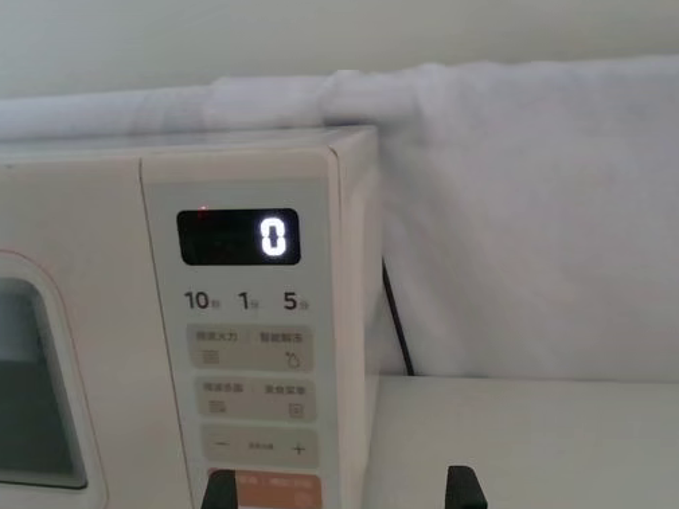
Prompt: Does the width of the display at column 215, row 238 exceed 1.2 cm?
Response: Yes

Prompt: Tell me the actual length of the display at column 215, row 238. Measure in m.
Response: 0.051

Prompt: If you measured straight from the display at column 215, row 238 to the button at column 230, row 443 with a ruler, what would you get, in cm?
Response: 10.2

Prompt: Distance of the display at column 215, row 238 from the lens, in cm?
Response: 22.3

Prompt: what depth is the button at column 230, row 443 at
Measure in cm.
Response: 25.9

